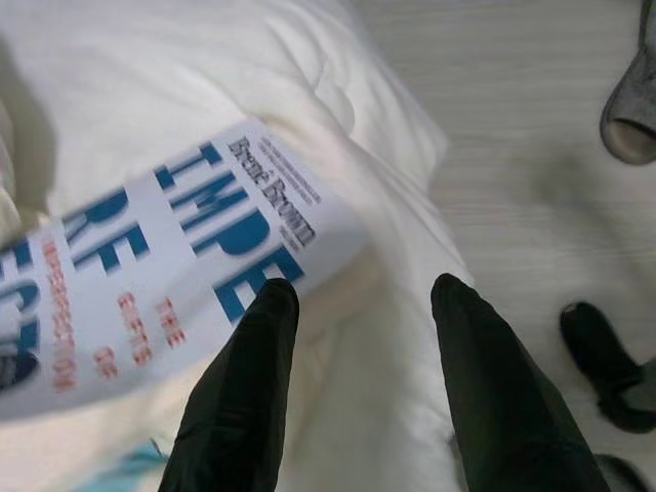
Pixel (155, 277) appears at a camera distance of 0.23 m.
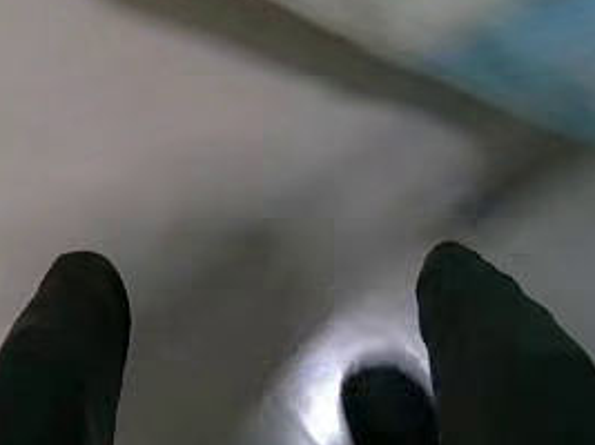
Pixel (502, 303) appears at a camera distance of 0.09 m.
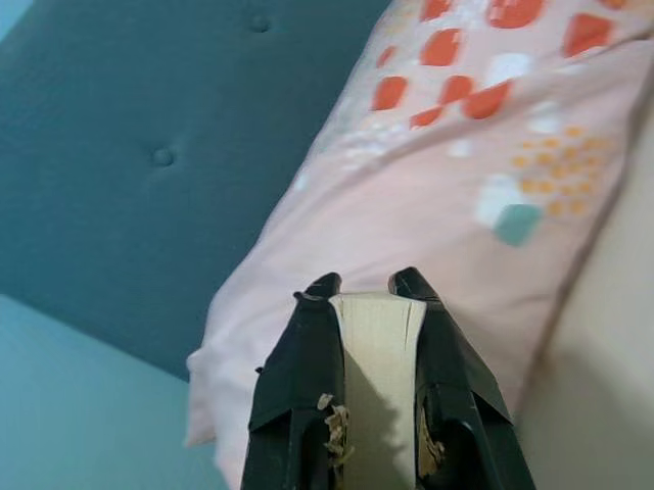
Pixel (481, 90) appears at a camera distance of 0.24 m.
